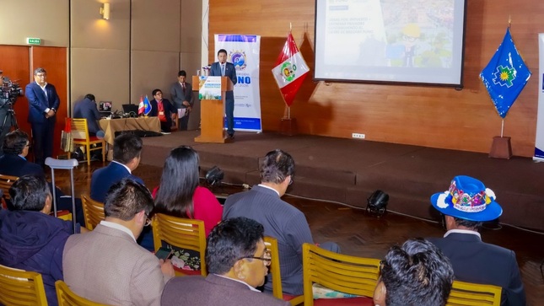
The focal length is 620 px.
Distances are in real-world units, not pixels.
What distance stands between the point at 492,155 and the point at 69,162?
6767mm

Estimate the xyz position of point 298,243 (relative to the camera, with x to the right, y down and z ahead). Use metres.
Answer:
(0.14, 0.47, 3.24)

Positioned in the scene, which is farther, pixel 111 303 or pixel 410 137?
pixel 410 137

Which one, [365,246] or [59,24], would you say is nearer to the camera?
[365,246]

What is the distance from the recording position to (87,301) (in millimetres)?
2117

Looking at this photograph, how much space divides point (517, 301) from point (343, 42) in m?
7.69

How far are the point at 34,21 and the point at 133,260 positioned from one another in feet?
26.4

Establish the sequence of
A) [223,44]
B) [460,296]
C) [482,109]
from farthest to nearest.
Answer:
1. [223,44]
2. [482,109]
3. [460,296]

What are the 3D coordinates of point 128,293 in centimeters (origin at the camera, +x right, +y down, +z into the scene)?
(-55, 54, 240)

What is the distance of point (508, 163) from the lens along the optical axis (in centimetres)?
805

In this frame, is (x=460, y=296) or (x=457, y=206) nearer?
(x=460, y=296)

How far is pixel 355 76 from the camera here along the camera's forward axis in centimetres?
1004

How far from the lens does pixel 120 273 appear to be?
7.86ft

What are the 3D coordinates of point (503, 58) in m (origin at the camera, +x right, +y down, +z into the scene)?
(3.18, -1.29, 8.52)

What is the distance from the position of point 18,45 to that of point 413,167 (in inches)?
238

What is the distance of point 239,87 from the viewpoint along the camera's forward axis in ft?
35.5

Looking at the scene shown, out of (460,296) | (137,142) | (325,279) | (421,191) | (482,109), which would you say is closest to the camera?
(460,296)

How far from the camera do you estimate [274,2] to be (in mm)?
10938

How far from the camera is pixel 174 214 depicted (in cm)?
368

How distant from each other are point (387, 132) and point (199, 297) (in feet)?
27.1

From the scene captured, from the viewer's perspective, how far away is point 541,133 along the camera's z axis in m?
8.04

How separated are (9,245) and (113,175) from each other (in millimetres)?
1322

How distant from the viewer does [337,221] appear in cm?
646
